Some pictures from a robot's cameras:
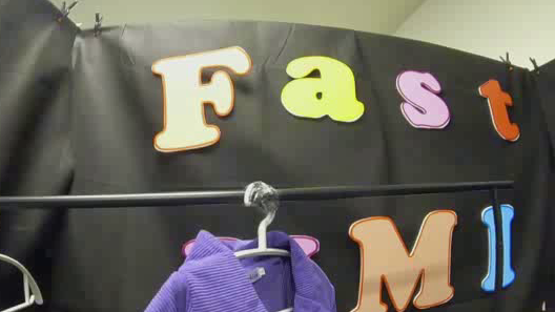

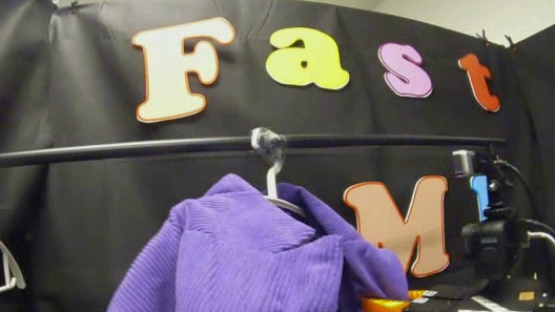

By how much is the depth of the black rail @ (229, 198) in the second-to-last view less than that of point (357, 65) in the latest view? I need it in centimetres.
52.1 centimeters.

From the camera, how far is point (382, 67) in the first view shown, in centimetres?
Roughly 96.0 centimeters.

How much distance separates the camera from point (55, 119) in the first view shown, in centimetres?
Roughly 67.6 centimeters.

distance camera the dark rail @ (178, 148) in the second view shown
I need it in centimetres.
Roughly 33.4 centimeters.

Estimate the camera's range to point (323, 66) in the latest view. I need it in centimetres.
Roughly 86.5 centimeters.

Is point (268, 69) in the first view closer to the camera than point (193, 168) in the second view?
No.

